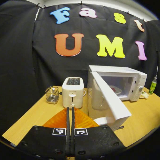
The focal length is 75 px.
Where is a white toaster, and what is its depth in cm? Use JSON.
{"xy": [73, 92], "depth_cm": 35.7}
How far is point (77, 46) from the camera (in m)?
0.692
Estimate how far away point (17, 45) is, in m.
0.497
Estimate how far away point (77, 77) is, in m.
0.524
